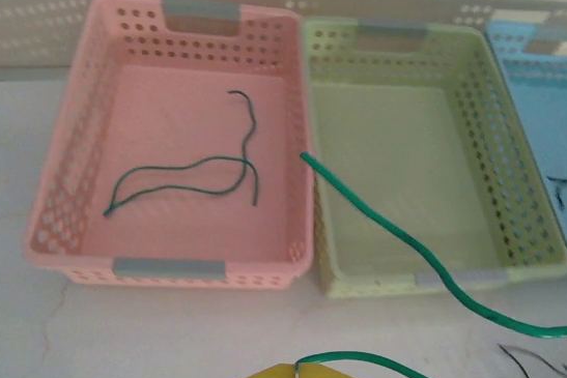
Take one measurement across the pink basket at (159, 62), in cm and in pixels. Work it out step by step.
Actual span ≈ 21.1 cm
Edge pixels: (53, 136), (310, 147)
Span in the image = sqrt((310 - 53)^2 + (147 - 136)^2) = 257 px
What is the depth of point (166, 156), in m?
0.420
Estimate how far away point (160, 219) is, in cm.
39.1
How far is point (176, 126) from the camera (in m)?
0.437
